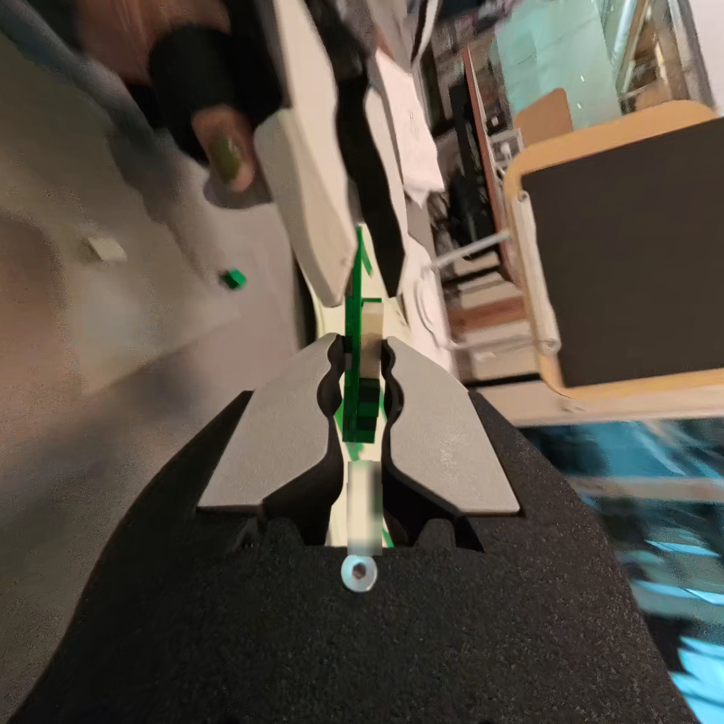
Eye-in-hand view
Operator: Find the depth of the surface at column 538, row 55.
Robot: 354.0cm
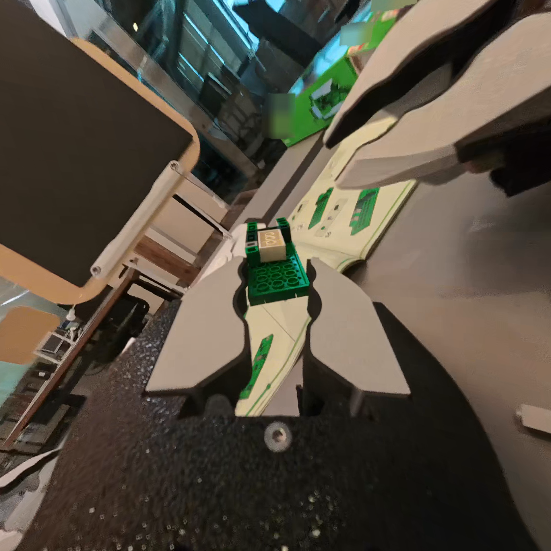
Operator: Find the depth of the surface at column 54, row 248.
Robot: 33.1cm
